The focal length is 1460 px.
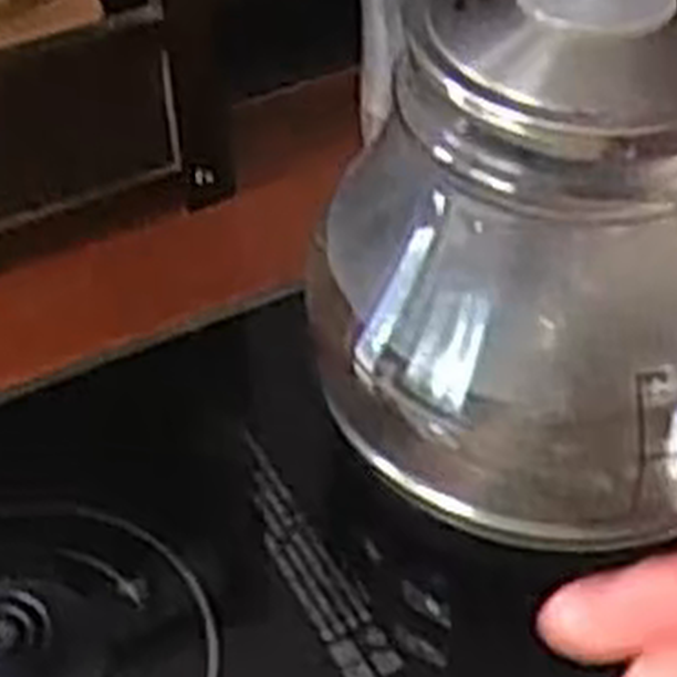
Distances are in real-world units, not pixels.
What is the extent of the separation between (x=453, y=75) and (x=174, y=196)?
0.684ft

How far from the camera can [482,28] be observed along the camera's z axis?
346 mm

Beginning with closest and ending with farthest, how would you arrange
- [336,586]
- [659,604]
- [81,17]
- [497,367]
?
[659,604] → [497,367] → [336,586] → [81,17]

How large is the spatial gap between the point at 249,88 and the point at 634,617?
0.36 m

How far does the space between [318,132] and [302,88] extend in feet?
0.06

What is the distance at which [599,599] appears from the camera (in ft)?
0.86

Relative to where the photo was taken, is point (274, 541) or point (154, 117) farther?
point (154, 117)

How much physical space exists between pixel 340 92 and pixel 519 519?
0.26 metres

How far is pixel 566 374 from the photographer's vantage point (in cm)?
36.6

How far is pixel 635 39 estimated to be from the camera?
1.104 ft

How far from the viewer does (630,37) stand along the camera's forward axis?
13.25 inches

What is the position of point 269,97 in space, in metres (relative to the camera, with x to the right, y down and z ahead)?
(-0.028, -0.097, 0.584)

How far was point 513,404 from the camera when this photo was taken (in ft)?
1.22

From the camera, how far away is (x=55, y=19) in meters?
0.47

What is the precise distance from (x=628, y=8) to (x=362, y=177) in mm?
112

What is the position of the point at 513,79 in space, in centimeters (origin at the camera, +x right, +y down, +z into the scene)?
(4.2, -6.2, 34.2)

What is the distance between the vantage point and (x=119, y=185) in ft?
1.70

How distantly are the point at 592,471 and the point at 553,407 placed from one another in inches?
0.79

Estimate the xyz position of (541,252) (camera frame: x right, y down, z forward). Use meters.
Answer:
(0.052, -0.022, 0.371)

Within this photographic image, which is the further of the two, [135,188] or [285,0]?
[285,0]

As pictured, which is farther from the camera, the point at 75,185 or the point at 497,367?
the point at 75,185

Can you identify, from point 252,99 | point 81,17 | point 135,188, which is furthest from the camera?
point 252,99

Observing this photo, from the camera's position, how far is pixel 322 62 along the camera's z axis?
0.61 meters
